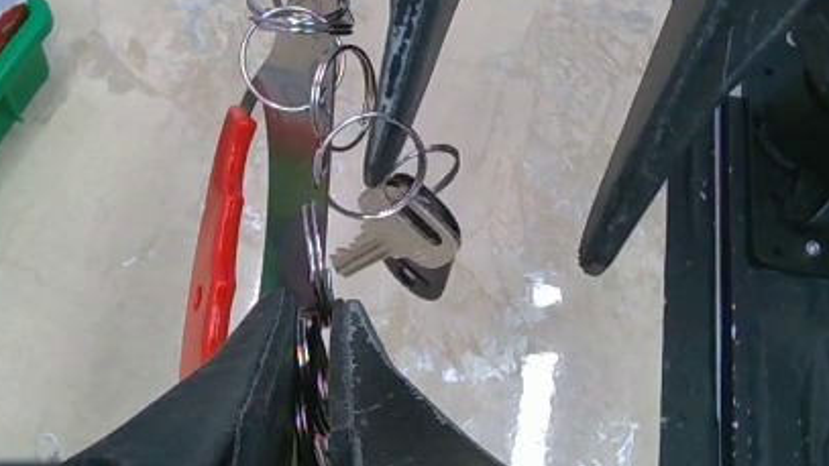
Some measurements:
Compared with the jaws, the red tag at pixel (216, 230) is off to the left.
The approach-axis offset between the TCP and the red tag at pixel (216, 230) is 50 mm.
